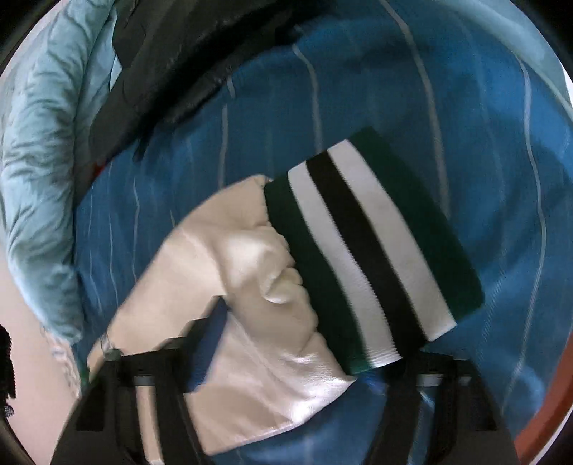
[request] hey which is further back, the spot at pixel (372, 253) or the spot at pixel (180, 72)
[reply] the spot at pixel (180, 72)
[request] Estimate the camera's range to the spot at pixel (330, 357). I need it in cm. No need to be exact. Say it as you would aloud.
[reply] eight centimetres
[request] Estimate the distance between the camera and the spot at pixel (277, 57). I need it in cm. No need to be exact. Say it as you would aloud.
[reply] nine centimetres
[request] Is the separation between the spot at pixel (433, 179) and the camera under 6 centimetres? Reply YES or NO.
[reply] NO
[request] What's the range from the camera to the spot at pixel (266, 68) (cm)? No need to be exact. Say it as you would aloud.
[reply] ten centimetres
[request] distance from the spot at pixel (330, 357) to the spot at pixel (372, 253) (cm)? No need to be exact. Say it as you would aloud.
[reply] four centimetres
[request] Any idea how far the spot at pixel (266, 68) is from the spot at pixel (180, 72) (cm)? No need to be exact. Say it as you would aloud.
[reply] six centimetres
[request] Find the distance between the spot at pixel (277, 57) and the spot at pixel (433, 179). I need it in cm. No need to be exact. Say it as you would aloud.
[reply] eleven centimetres
